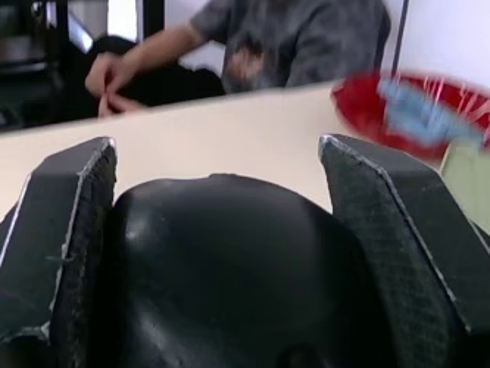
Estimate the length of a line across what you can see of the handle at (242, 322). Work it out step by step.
Physical size: about 3.6 cm
Edges: (94, 322), (386, 322)
Apparent size = 386 - 94 = 292 px
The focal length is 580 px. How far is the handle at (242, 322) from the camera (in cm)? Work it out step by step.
Distance from the camera = focal length * physical size / apparent size = 580 * 3.6 / 292 = 7.2 cm
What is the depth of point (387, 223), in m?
0.071
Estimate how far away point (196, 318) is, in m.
0.066
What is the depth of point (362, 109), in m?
0.786
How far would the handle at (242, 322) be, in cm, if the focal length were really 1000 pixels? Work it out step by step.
Distance from the camera = focal length * physical size / apparent size = 1000 * 3.6 / 292 = 12.3 cm
